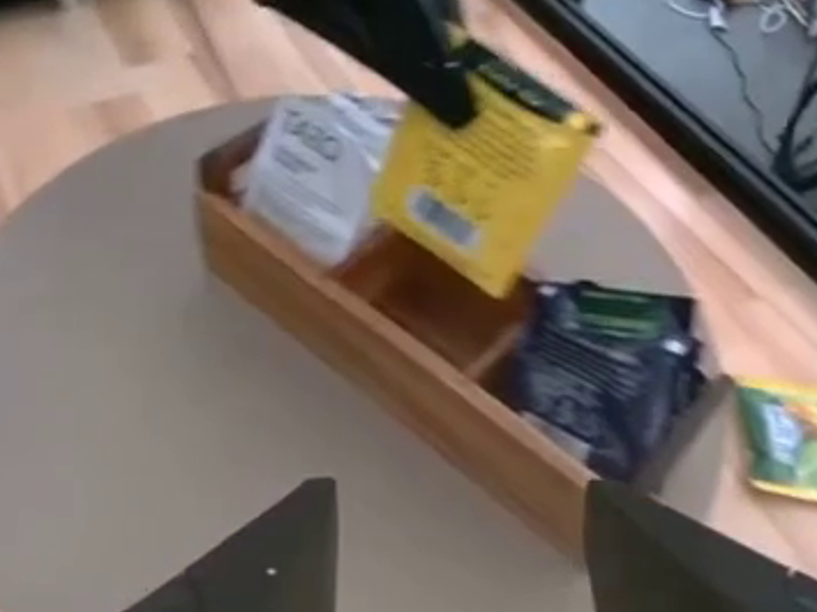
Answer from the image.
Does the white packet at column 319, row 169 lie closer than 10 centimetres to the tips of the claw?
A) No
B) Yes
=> A) No
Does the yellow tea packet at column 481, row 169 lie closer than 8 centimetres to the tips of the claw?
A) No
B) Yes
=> A) No
